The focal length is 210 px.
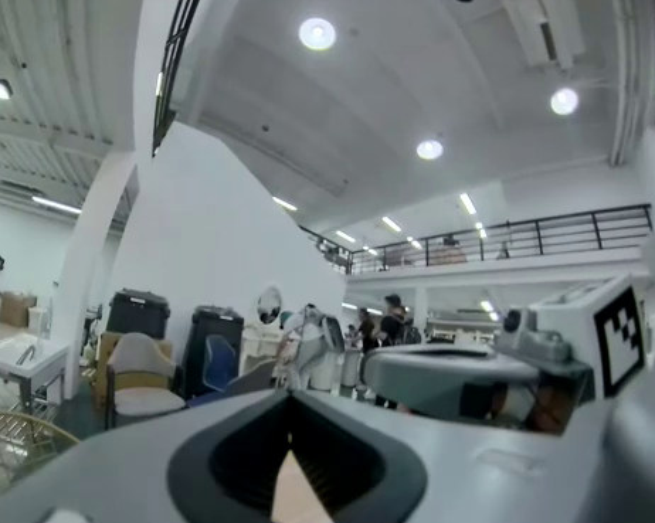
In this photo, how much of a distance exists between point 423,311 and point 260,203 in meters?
4.15

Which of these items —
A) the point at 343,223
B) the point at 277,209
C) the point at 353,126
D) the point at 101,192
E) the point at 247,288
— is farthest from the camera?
the point at 343,223

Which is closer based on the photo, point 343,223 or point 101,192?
point 101,192

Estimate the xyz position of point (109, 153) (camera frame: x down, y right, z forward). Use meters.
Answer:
(-1.058, -1.867, 1.209)

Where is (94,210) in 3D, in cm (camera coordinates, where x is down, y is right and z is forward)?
(-49.3, -186.9, 110.7)

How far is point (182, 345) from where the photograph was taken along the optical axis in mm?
2092

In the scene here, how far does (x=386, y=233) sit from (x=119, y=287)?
8.90m

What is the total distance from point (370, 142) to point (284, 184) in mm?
3303

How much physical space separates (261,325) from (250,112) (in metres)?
5.34

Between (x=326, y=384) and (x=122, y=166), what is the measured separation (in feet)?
13.37

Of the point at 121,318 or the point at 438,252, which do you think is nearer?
the point at 121,318

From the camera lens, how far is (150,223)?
205.7 centimetres

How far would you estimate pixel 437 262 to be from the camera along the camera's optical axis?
5.23 meters

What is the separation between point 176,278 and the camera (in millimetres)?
2193

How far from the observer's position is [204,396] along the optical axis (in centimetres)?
113.5

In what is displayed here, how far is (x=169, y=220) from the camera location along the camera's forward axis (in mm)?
2227

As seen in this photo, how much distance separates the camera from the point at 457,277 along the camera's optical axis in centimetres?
442.4

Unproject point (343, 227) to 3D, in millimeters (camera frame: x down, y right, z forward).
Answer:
(-1268, 616, 8046)

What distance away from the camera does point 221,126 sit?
512.8 centimetres

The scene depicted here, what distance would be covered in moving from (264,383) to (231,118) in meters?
6.41

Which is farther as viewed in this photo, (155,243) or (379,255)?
(379,255)

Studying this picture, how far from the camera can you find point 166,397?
0.91m

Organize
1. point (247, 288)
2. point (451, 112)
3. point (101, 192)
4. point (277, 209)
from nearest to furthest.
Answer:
point (101, 192) < point (247, 288) < point (277, 209) < point (451, 112)
